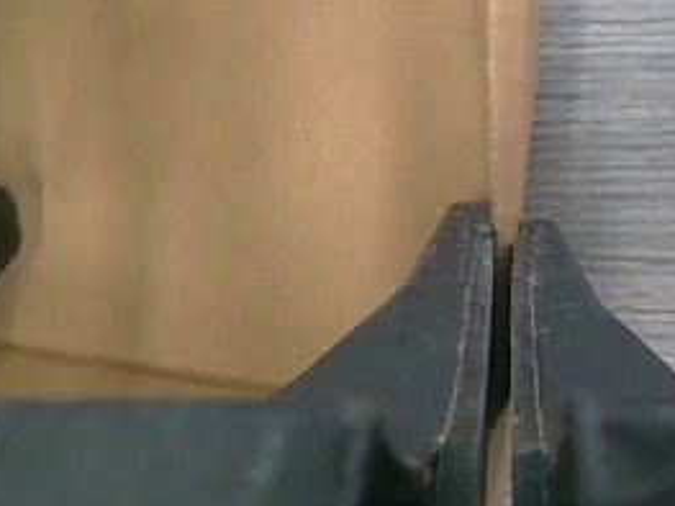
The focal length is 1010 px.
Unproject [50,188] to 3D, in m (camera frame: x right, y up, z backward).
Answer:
(-0.050, 0.012, -0.190)

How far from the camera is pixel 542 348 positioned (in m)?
0.09

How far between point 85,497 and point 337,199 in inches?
5.38

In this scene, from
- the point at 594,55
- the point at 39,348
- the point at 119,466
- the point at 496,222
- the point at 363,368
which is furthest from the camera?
the point at 39,348

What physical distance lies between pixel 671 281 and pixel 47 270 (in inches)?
4.38

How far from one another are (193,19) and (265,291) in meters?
0.05

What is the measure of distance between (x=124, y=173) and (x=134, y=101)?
1.3cm

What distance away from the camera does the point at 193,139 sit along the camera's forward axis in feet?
0.58

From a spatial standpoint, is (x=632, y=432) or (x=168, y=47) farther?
(x=168, y=47)

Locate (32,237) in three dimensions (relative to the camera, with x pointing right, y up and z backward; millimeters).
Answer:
(-54, 3, -194)

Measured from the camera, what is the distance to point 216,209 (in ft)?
0.59

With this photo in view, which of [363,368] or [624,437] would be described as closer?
[624,437]

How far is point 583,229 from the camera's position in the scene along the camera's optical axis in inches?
6.55

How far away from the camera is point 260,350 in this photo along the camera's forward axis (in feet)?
0.61

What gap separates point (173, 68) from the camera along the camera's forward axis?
0.576 ft

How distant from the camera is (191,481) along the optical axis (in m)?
0.04

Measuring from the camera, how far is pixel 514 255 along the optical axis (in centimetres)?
12.5

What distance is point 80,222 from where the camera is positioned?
19.0 centimetres

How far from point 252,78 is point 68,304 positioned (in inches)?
2.22

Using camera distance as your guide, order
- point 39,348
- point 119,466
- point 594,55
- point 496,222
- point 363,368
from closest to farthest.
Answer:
point 119,466, point 363,368, point 496,222, point 594,55, point 39,348

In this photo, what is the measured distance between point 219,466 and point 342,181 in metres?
0.13

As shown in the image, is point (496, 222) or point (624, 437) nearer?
point (624, 437)

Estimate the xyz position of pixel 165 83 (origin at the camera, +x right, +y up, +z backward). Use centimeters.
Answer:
(-2.9, 2.9, -17.7)
